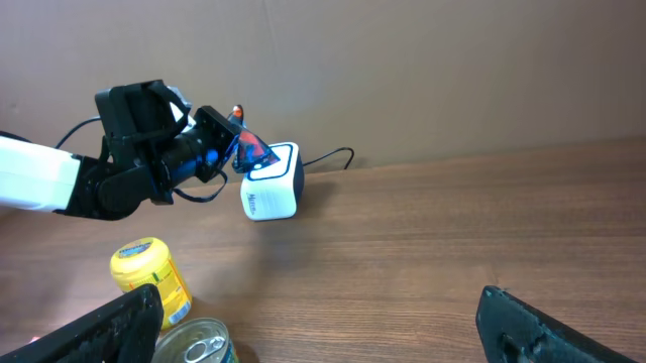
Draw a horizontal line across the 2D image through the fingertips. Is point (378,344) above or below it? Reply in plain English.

Point (378,344) appears below the fingertips in the 2D image.

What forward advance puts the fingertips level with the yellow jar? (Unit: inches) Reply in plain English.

Something like 7.6 inches.

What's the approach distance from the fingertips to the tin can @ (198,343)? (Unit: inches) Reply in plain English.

5.2 inches in the pointing direction.

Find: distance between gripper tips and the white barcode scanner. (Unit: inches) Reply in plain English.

The white barcode scanner is 16.7 inches away.

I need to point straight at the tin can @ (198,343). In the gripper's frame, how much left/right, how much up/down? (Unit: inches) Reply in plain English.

Shift 4.3 inches left and 7.2 inches down.

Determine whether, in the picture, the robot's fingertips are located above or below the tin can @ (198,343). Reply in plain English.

The robot's fingertips appear above the tin can @ (198,343) in the picture.

